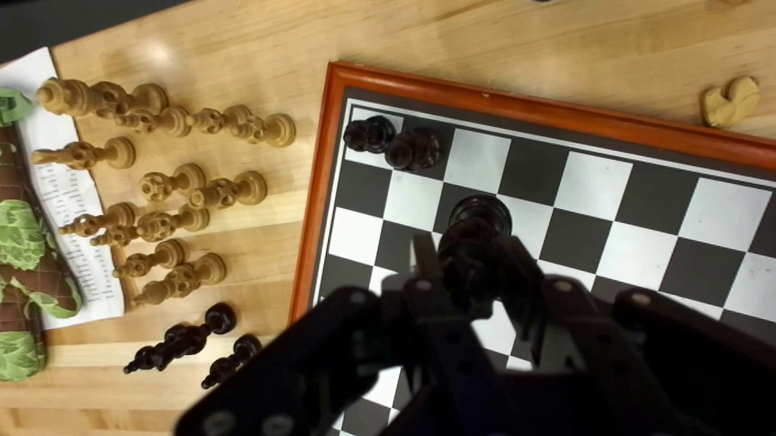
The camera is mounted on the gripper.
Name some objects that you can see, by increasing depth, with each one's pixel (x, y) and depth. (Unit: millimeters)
1. wooden chess piece: [743, 94], 281 mm
2. chessboard: [612, 203], 304 mm
3. wooden chess piece: [72, 97], 318 mm
4. wooden chess piece: [208, 120], 338 mm
5. wooden chess piece: [154, 186], 360 mm
6. wooden chess piece: [279, 130], 364 mm
7. wooden chess piece: [156, 226], 367 mm
8. wooden chess piece: [249, 188], 382 mm
9. wooden chess piece: [117, 235], 390 mm
10. wooden chess piece: [210, 269], 411 mm
11. wooden chess piece: [119, 152], 415 mm
12. wooden chess piece: [169, 254], 421 mm
13. wooden chess piece: [122, 213], 431 mm
14. green and brown fabric: [34, 277], 454 mm

